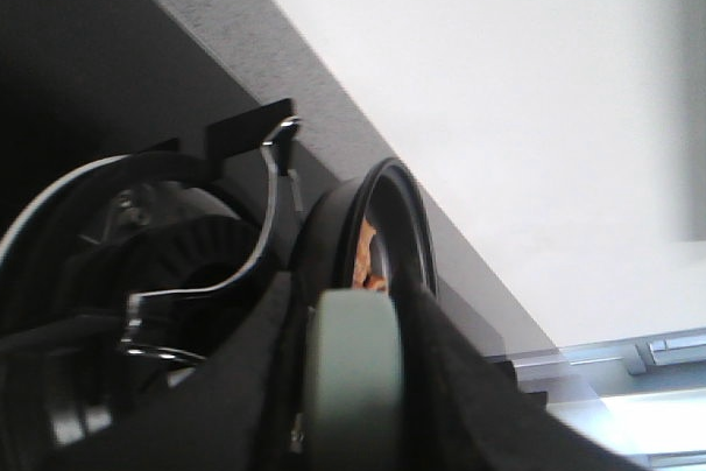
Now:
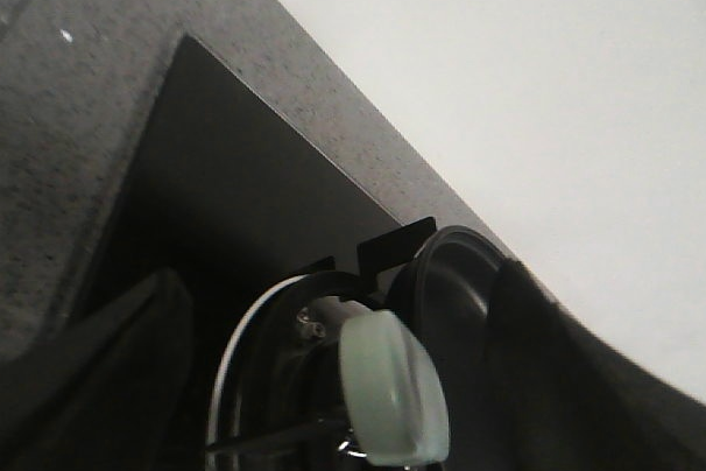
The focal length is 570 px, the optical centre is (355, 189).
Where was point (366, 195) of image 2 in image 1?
[233, 74]
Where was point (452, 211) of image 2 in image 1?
[334, 104]
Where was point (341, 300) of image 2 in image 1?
[183, 187]
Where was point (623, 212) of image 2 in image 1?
[504, 118]
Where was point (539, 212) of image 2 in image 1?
[424, 112]
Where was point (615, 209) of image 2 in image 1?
[497, 114]
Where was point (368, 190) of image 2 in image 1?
[236, 69]
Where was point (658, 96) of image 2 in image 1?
out of view
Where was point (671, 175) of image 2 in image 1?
[553, 83]
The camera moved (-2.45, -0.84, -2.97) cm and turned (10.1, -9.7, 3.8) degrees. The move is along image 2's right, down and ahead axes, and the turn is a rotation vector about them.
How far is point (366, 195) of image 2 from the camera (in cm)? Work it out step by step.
Same point in image 1: (233, 74)
Lens distortion: small
Without the rotation = (233, 74) rotated by (-10.1, 9.7, -3.8) degrees = (329, 182)
Parallax in x = 329 - 366 = -37 px
Pixels from centre = 329 - 355 = -26 px
Depth = (focal length * move right - pixels from centre * move ahead) / parallax = (570 * (-2.45) - (-26) * (-2.97)) / (-37) = (-1396.5 - 77.22) / (-37) = -1473.72 / (-37) = 39.8 cm
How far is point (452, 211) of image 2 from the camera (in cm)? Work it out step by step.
Same point in image 1: (334, 104)
Lens distortion: small
Without the rotation = (334, 104) rotated by (-10.1, 9.7, -3.8) degrees = (429, 203)
Parallax in x = 429 - 452 = -23 px
Pixels from centre = 429 - 355 = 74 px
Depth = (focal length * move right - pixels from centre * move ahead) / parallax = (570 * (-2.45) - 74 * (-2.97)) / (-23) = (-1396.5 - (-219.78)) / (-23) = -1176.72 / (-23) = 51.2 cm
